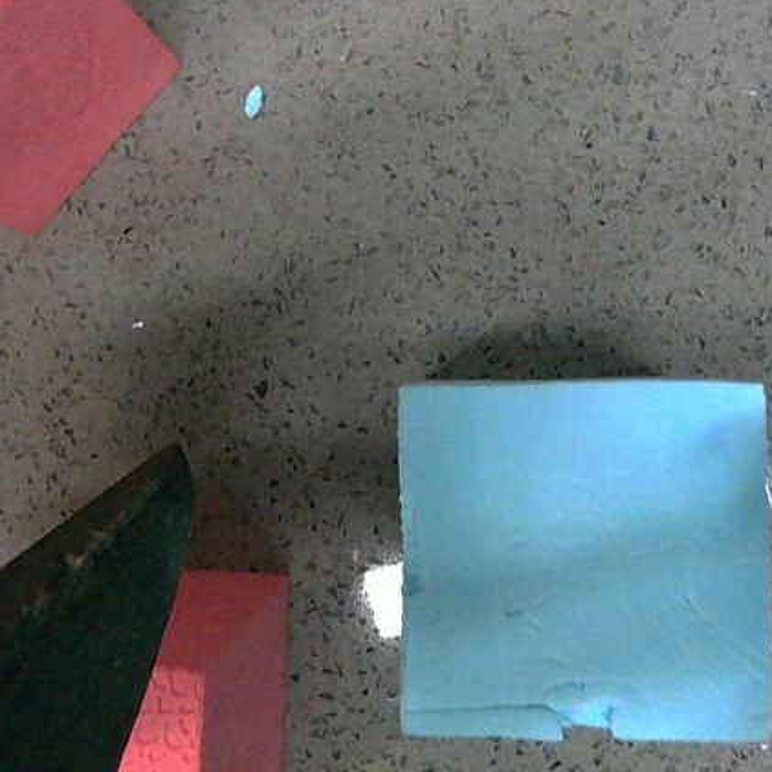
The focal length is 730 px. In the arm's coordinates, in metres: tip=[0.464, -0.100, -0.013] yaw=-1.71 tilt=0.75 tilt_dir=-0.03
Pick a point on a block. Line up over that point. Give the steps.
Block: at (582, 562)
Going straight down, the gripper lands at: (496, 478)
Offset right in the picture ≈ 0.013 m
Offset up in the picture ≈ -0.013 m
Picture right, in the arm's axes = (cos(yaw), sin(yaw)) = (cos(-1.71), sin(-1.71)) = (-0.139, -0.990)
Picture up, in the arm's axes = (-sin(yaw), cos(yaw)) = (0.990, -0.139)
Move = offset right · picture right + offset up · picture up = 0.013 · (-0.139, -0.990) + (-0.013) · (0.990, -0.139) = (-0.015, -0.011) m
New position = tip + move = (0.464, -0.100) + (-0.015, -0.011) = (0.449, -0.111) m
Length of the move = √((-0.015)² + (-0.011)²) = 0.019 m
Lined up before moving (within 0.02 m)? 0.019 < 0.02, so yes
